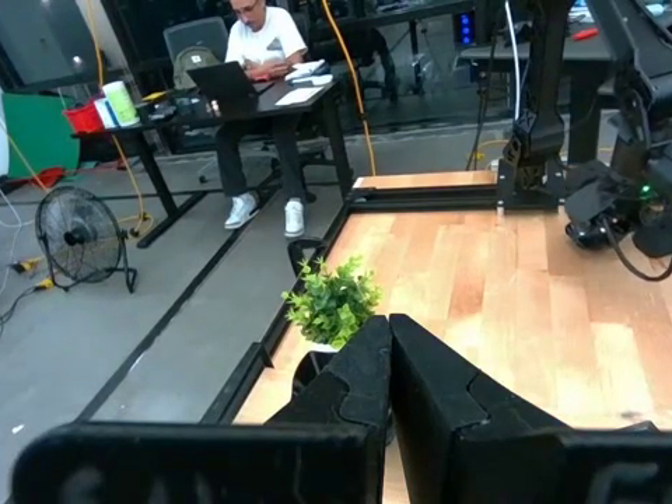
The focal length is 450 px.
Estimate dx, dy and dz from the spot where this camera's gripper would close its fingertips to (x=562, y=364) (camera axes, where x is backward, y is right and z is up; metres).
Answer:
(-0.417, 0.255, -0.113)

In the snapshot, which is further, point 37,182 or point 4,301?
point 37,182

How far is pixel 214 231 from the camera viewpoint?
2552mm

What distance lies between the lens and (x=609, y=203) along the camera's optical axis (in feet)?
1.90

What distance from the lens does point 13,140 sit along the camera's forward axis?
140.87 inches

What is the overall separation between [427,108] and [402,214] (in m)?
2.84

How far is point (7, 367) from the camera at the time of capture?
6.197 feet

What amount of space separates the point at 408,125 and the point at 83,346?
2.55 m

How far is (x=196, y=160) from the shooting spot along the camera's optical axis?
354.6 cm

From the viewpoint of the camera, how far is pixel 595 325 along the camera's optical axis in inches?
22.14

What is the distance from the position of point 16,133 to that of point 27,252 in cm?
137.5

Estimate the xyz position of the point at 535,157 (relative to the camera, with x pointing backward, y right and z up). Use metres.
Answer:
(-0.781, 0.347, 0.165)

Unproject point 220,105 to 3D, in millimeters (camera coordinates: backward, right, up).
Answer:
(-2180, -551, 699)

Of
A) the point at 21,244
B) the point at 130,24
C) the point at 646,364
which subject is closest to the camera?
the point at 646,364

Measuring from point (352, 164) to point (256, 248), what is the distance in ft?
3.35

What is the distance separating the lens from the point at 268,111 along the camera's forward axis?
6.438 ft

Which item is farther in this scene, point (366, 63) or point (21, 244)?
point (366, 63)

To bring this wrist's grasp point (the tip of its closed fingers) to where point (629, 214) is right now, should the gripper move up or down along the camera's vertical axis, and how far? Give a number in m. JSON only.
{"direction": "up", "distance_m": 0.070}

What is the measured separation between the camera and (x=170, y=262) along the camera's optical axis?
7.741ft

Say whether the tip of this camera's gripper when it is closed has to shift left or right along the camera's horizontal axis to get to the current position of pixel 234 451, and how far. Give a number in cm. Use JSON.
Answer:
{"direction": "left", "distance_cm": 2.0}

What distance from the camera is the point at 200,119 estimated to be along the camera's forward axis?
2077mm

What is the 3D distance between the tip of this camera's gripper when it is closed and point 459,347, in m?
0.50

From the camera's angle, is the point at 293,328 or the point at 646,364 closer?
the point at 646,364

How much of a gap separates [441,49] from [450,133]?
2.670 ft

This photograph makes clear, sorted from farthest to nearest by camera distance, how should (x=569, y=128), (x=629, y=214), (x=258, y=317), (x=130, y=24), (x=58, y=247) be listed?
(x=130, y=24)
(x=58, y=247)
(x=258, y=317)
(x=569, y=128)
(x=629, y=214)

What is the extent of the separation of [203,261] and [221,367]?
2.613 ft

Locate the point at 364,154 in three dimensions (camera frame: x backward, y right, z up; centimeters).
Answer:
(-309.6, 19.7, 66.2)
